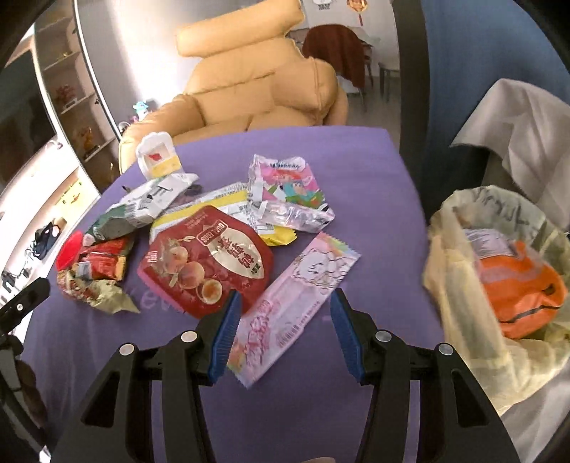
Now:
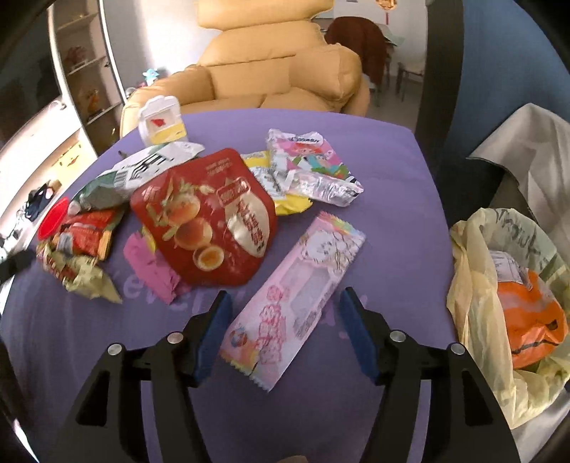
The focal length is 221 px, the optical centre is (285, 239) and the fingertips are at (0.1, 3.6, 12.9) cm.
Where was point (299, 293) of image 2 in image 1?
[287, 308]
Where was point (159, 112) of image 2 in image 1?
[155, 147]
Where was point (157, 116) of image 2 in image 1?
[154, 151]
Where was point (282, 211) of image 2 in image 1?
[269, 243]
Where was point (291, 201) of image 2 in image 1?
[277, 233]
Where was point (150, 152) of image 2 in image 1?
[152, 185]
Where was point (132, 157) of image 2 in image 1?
[136, 191]
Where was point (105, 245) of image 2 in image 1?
[121, 268]
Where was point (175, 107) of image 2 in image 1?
[168, 141]
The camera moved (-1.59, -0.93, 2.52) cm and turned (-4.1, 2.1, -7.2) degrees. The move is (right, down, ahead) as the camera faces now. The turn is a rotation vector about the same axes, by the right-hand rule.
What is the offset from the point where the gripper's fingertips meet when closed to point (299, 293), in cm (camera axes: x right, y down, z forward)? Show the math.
Same point in image 1: (287, 308)
Lens distortion: small
Corrected for the turn = (287, 308) rotated by (4.1, -2.1, 7.2) degrees = (271, 290)
Disparity in x = 271 - 299 = -28 px
Pixels from centre = 271 - 285 = -14 px
Depth = (focal length * move right - pixels from centre * move ahead) / disparity = (221 * (-1.59) - (-14) * 2.52) / (-28) = (-351.39 - (-35.28)) / (-28) = -316.11 / (-28) = 11.3 cm
Right of the camera = (x - centre x) * depth / focal length = (299 - 285) * 11.3 / 221 = 0.7 cm
Down from the camera = (y - centre y) * depth / focal length = (293 - 239) * 11.3 / 221 = 2.8 cm
Offset = (right, down, depth) - fingertips = (0.7, 2.8, 11.3) - (0.1, 3.6, 12.9) = (0.6, -0.8, -1.6) cm
Is that point where the fingertips would close? maybe
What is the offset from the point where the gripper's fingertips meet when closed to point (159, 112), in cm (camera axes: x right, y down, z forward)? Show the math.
Same point in image 1: (155, 147)
Lens distortion: too large to triangulate
Depth by eye ~ 21.3 cm
Right of the camera ~ -16.1 cm
Down from the camera ~ -16.3 cm
Offset = (right, down, depth) - fingertips = (-16.1, -16.3, 21.3) - (0.1, 3.6, 12.9) = (-16.2, -19.9, 8.4) cm
Is that point where the fingertips would close? no
